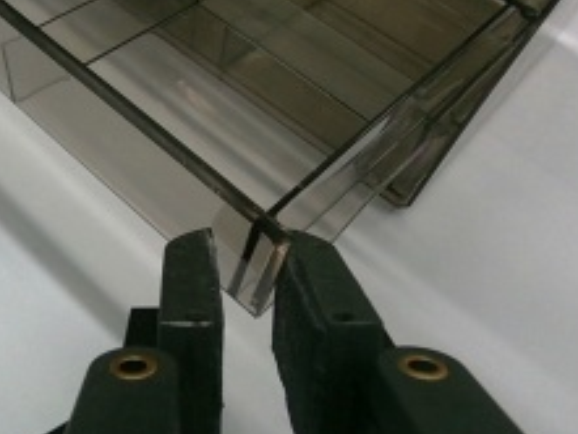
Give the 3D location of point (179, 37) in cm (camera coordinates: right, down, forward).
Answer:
(-4.1, -6.7, 21.2)

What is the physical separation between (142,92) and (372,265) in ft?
0.314

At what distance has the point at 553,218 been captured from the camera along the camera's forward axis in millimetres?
202

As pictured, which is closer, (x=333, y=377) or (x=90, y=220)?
(x=333, y=377)

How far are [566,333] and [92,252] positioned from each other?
0.453ft

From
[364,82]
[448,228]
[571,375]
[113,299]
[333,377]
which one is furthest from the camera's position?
[364,82]

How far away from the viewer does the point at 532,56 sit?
253mm

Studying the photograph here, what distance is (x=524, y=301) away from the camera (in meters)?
0.180

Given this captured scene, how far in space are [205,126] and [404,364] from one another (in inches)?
5.29

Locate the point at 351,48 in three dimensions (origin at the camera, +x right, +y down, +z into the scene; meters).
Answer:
(0.024, -0.067, 0.235)

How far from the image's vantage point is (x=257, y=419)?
0.457ft

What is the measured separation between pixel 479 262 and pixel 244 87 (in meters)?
0.098

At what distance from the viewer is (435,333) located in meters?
0.166

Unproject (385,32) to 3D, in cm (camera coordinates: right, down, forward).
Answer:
(3.9, -7.6, 24.7)

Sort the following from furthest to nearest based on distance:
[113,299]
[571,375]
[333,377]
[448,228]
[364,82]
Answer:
[364,82] > [448,228] > [571,375] > [113,299] > [333,377]

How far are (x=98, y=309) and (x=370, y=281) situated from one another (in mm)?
78

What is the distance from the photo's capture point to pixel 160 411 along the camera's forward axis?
59 millimetres

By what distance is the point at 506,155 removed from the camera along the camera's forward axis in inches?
8.46

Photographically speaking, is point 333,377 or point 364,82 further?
point 364,82

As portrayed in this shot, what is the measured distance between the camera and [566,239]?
0.199 m

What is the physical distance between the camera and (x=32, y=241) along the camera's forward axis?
5.93 inches

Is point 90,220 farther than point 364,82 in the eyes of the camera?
No
